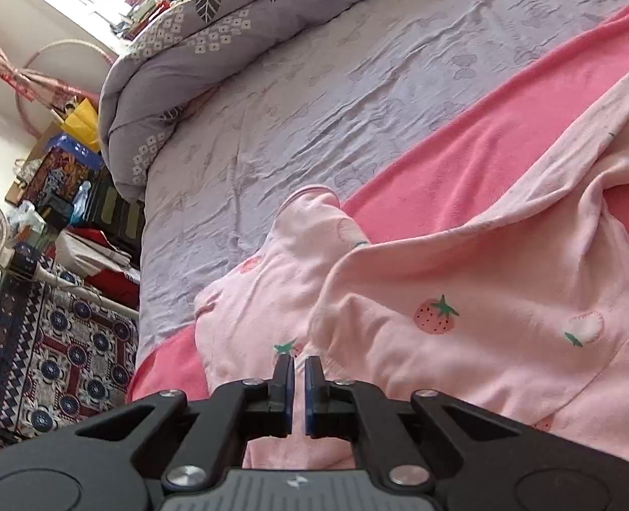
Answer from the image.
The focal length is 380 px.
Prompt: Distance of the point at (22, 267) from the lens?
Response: 106.7 cm

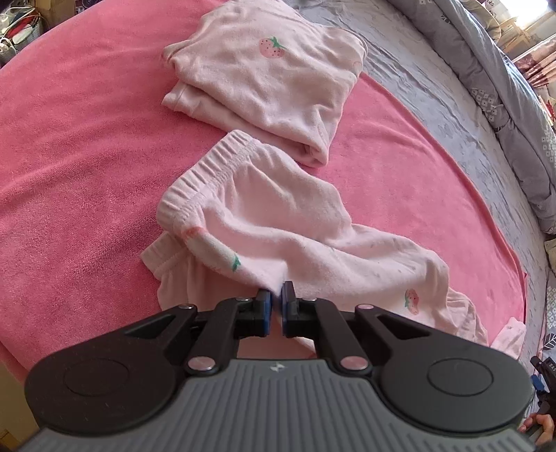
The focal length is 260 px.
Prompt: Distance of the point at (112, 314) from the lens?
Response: 15.4 cm

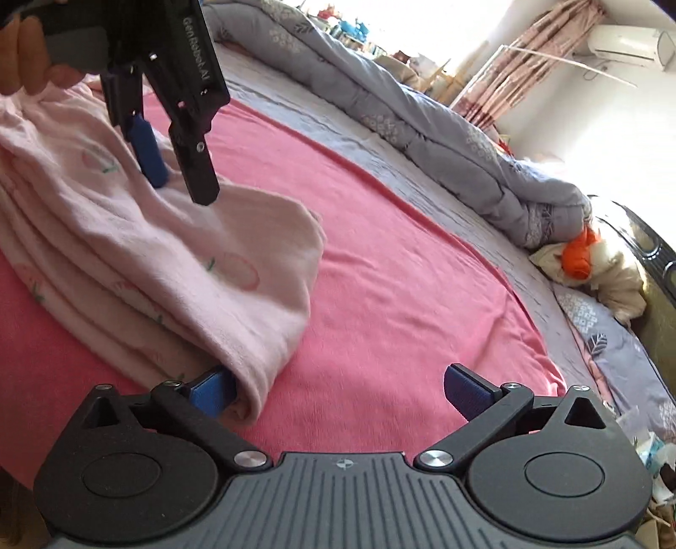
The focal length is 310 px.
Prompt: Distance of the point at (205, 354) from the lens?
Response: 12.0 cm

